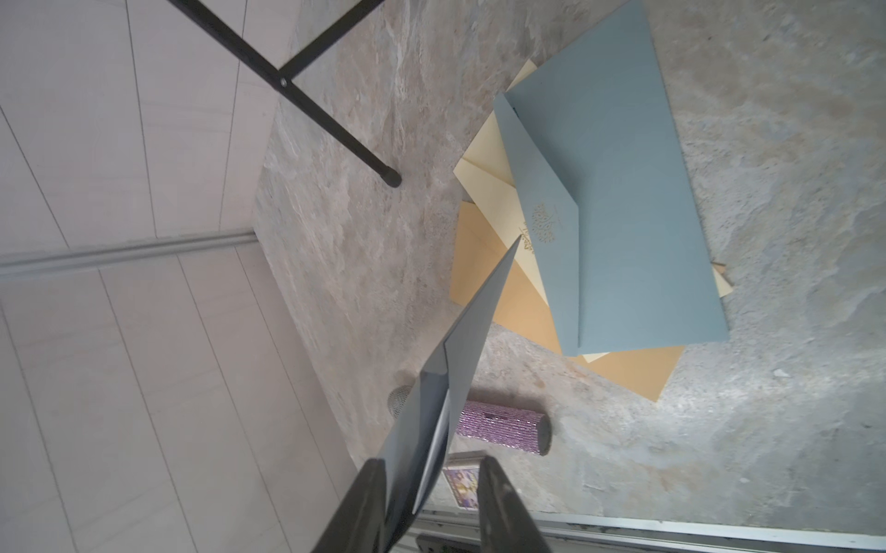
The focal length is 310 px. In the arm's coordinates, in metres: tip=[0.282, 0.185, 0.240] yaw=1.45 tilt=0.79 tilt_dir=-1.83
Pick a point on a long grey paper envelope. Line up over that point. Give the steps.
Long grey paper envelope: at (592, 108)
Spot straight below the gripper: (430, 469)
Offset right in the picture ≈ -0.052 m (measured in the arm's xy plane; from this camera angle, the point appears right of the landing spot)
Offset up in the picture ≈ 0.120 m
Picture right, in the arm's axes = (cos(yaw), sin(yaw)) = (cos(1.45), sin(1.45)) = (0.121, 0.993)
Picture up, in the arm's axes = (-sin(yaw), cos(yaw)) = (-0.993, 0.121)
Move = offset right × picture right + offset up × picture up = -0.052 × (0.121, 0.993) + 0.120 × (-0.993, 0.121) = (-0.125, -0.037) m
New position = tip + move = (0.282, 0.185) + (-0.125, -0.037) = (0.157, 0.148) m
Length of the move = √((-0.125)² + (-0.037)²) = 0.130 m
Lined up before the move (within 0.02 m)? 0.130 ≥ 0.02, so no
